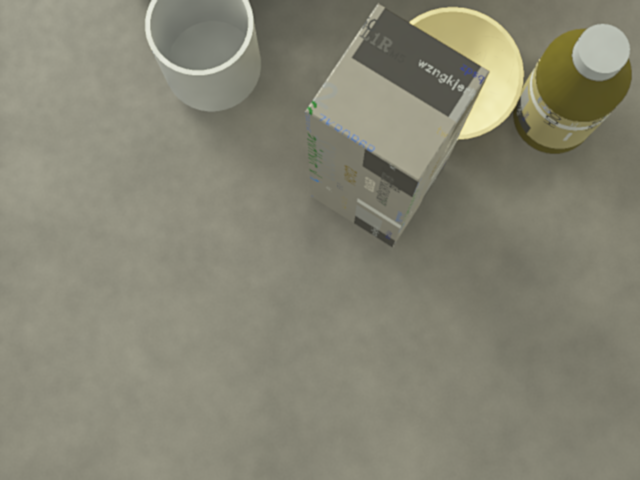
Operator: How far does the box seen at (x=388, y=123) lie from the point of view of this shot in mm?
Robot: 491
Operator: Depth reading at the bottle seen at (x=573, y=88) in mm?
Robot: 591
Operator: When you look at this photo, can you tell me which of the two, the surface at (x=615, y=30) or the surface at (x=30, y=276), is positioned farther away from the camera that took it?
Robot: surface at (x=30, y=276)
Operator: Give an estimate of the distance between the surface at (x=526, y=53) and the bottle seen at (x=573, y=88). Measure in mm.
Robot: 122
Operator: How far away from the viewer does the surface at (x=517, y=216) sit in mm?
Robot: 684
Operator: How much is the distance from the surface at (x=534, y=81) to the box seen at (x=388, y=123) in mm?
Robot: 174
